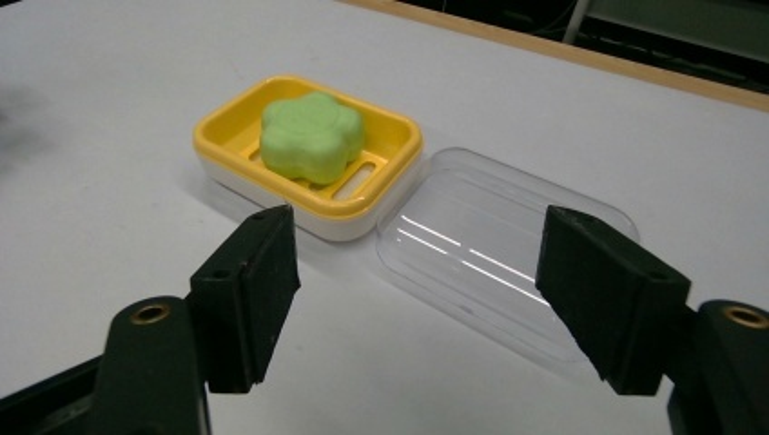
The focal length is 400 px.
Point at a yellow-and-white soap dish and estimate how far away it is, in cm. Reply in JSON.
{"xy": [340, 211], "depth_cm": 20.6}
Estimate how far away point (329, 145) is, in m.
0.225
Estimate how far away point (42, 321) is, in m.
0.200
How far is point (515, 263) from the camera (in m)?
0.224
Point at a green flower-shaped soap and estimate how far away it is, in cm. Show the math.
Location: (312, 136)
Opposite edges: (261, 123), (361, 149)
Span in the image = sqrt((361 - 261)^2 + (149 - 123)^2) = 103 px
Physical span ≈ 6.3 cm
Distance = focal length * physical span / span in the image = 400 * 6.3 / 103 = 24.5 cm
